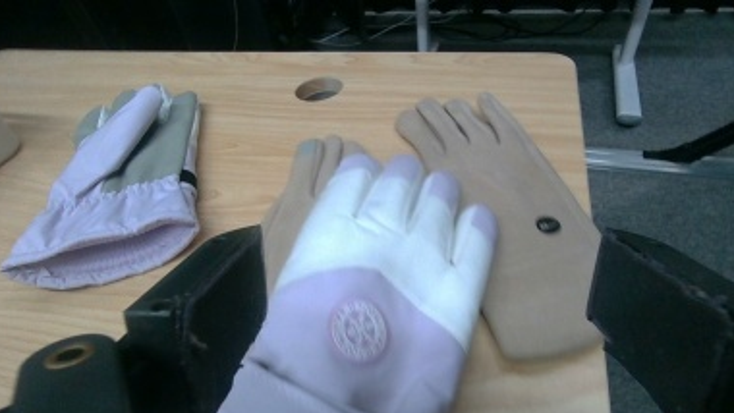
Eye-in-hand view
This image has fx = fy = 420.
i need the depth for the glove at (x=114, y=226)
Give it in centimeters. 26.9 cm.
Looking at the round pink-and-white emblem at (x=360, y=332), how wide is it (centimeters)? 2.5 cm.
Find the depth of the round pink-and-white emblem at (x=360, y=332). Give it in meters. 0.186 m.
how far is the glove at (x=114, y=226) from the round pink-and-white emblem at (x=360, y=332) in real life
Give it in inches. 7.5 in.
